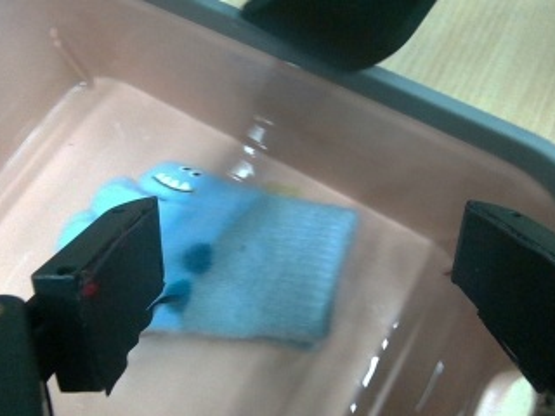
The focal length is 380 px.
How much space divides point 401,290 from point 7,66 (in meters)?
0.226

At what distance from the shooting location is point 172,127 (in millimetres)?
215

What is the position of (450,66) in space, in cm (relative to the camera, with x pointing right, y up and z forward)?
(9.8, 8.0, 21.3)

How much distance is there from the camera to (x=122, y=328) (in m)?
0.067

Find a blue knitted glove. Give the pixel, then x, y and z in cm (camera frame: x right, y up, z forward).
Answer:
(236, 260), at (-1.7, -2.2, 15.5)

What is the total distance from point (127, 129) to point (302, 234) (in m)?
0.128

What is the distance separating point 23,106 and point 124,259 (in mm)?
192

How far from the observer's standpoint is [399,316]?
171 mm

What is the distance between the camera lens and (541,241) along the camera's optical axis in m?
0.073

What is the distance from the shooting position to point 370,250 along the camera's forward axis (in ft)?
0.595

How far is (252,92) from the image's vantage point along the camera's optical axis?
157 mm

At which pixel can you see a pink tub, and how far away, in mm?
(514, 160), 112 mm

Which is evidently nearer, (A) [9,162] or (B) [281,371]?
(B) [281,371]

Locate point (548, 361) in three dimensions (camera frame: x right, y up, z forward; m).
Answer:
(0.050, -0.028, 0.069)

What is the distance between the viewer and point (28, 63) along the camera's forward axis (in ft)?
0.648

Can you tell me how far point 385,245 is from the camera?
0.596ft

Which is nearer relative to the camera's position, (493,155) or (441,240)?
(493,155)

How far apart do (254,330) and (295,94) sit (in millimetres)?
93

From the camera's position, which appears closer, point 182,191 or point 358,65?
point 358,65
